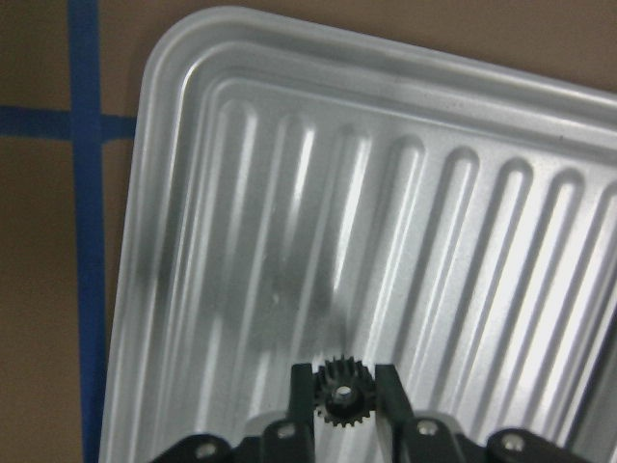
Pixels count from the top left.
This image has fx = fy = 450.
Operator: Okay, the surface at column 242, row 411 versus the surface at column 478, row 83: which one's closer to the camera?
Robot: The surface at column 478, row 83
Operator: Okay, the surface at column 574, row 420 versus the surface at column 537, row 149: which one's closer to the camera?
Robot: The surface at column 537, row 149
Operator: How much distance separates the camera from the surface at column 603, row 329?
Robot: 17.5cm
